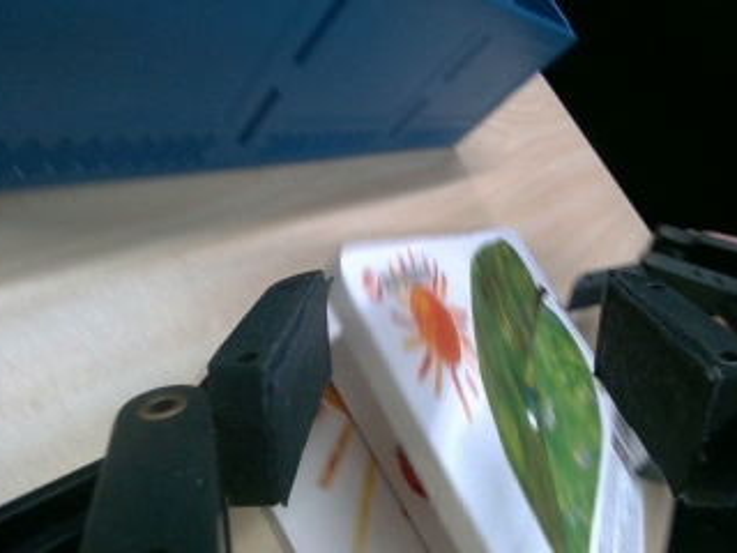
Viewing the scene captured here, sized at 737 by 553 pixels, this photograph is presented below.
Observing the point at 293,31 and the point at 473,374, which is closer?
the point at 293,31

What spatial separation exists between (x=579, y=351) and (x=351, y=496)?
0.422 ft

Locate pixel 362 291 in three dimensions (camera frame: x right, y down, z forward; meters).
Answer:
(-0.001, 0.004, 0.127)

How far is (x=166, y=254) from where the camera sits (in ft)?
0.481

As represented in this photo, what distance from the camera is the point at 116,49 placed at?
0.347ft

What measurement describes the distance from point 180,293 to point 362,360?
0.057m

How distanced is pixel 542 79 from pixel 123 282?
494mm

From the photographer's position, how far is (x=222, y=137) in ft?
0.509

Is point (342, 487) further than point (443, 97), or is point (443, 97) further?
point (443, 97)

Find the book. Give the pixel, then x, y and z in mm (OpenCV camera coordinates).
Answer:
(436,323), at (22, 15, 155)

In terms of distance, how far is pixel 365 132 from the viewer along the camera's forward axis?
8.08 inches

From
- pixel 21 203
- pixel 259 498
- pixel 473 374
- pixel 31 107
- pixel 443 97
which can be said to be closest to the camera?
pixel 259 498

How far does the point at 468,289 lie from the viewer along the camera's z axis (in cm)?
17.9

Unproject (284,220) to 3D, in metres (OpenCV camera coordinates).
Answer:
(-0.029, -0.020, 0.181)

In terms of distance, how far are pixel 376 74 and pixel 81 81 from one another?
0.295ft

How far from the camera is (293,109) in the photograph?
161 mm

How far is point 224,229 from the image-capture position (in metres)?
0.163

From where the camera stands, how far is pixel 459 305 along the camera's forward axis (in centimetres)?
17.1
